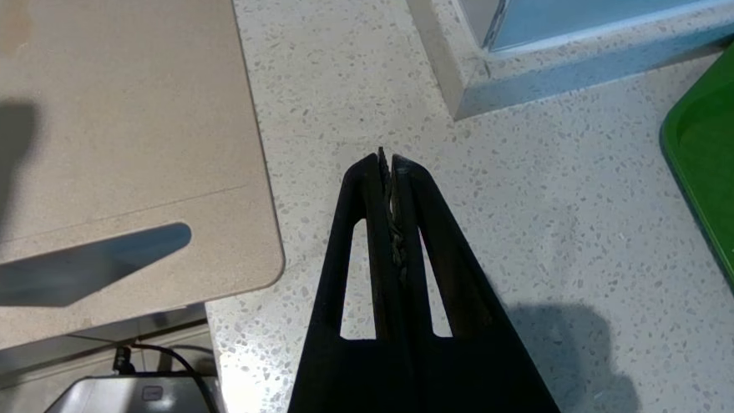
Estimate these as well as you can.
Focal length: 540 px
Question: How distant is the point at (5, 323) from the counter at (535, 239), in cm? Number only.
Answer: 30.6

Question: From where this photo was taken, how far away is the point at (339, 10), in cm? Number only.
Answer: 35.7

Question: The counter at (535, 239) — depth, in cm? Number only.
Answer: 31.2

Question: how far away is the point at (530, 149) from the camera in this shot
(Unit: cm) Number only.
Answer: 32.9

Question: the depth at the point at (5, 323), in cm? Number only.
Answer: 28.9

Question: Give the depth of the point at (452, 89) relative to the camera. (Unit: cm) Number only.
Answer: 31.9

